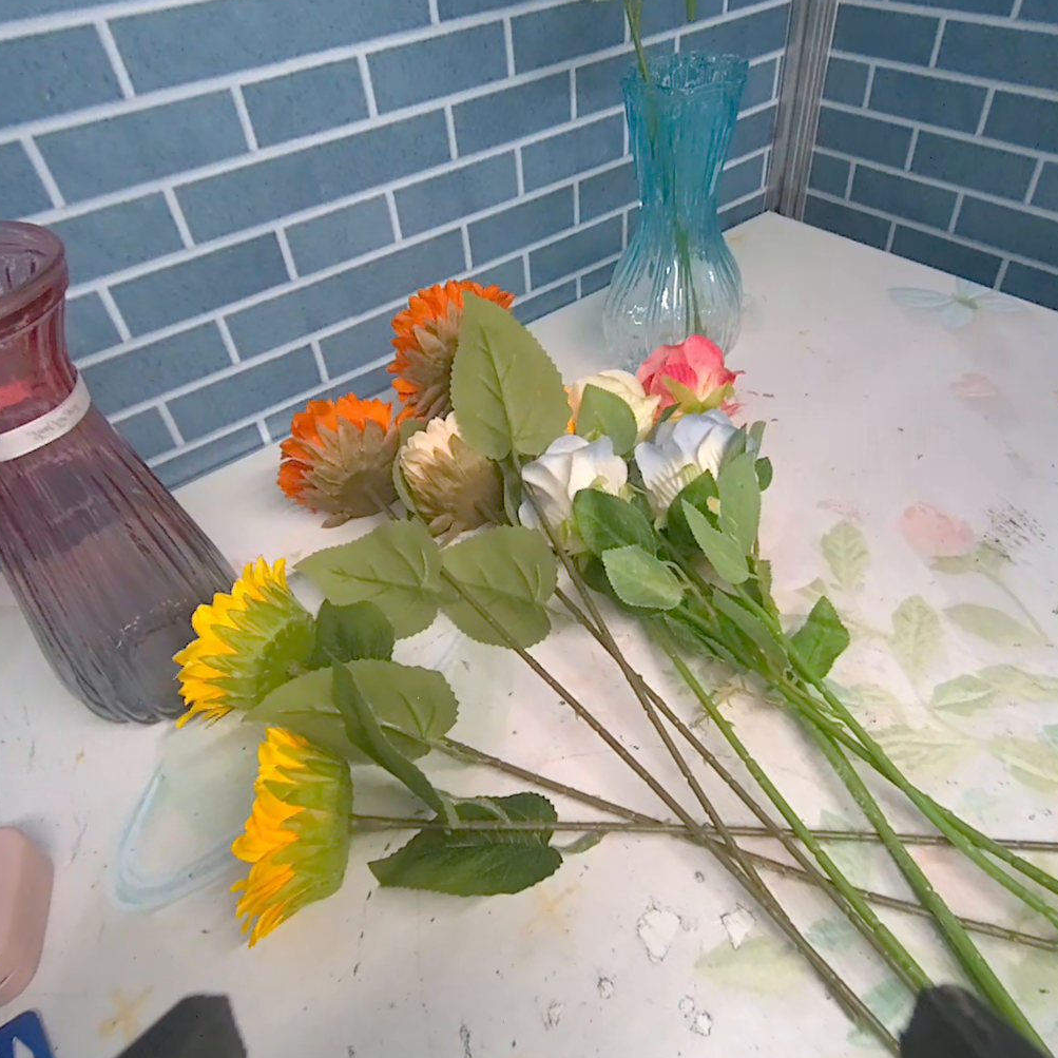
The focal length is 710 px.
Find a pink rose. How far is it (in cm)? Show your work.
Pixel: (688, 374)
Edge pixels: (638, 373), (739, 375)
Span in pixels = √((739 - 638)² + (375 - 373)²) = 101 px
Actual span ≈ 7.1 cm
Distance = focal length · actual span / span in pixels = 710 · 7.1 / 101 = 49.9 cm
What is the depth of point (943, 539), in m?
0.449
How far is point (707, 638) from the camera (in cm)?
37.7
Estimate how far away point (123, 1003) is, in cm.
30.0
